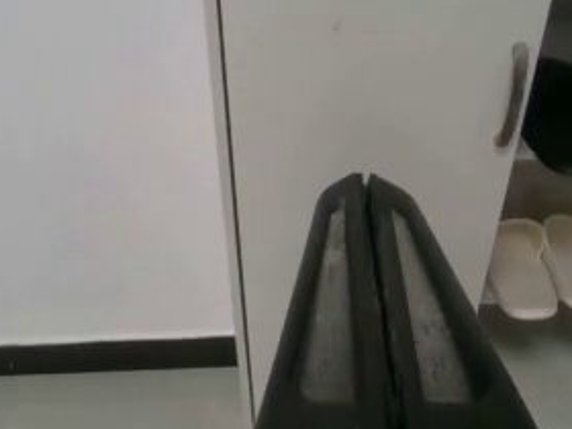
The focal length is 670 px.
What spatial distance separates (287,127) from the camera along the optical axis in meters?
0.461

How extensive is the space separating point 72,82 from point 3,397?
1.633ft

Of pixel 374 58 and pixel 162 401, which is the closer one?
pixel 374 58

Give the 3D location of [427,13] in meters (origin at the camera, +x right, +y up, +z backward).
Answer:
(0.089, 0.127, -0.419)

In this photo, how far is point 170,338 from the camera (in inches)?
37.12

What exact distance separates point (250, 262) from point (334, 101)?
6.11 inches

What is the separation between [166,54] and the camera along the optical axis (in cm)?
68.4

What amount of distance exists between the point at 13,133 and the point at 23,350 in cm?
34.7

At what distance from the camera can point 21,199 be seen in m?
0.789

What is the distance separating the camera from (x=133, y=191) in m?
0.787

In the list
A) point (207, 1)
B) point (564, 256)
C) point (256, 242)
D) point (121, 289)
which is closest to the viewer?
point (207, 1)

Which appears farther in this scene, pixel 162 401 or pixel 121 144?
pixel 162 401

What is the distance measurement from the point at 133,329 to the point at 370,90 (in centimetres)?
60.6

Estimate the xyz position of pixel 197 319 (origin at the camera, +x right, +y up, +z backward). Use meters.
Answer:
(-0.124, -0.145, -0.927)

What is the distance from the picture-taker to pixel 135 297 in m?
0.896

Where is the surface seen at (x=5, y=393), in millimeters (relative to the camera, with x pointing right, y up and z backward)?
(-397, -252, -951)

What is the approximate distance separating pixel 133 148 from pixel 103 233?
0.134 m

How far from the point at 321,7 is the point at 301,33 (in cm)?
2.1

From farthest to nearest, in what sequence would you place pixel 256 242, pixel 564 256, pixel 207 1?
pixel 564 256 > pixel 256 242 > pixel 207 1

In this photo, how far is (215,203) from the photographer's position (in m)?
0.802

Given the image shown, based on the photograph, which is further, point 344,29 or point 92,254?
point 92,254

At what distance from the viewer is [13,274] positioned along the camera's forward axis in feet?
2.827

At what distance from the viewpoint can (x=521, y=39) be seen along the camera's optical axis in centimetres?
43.6
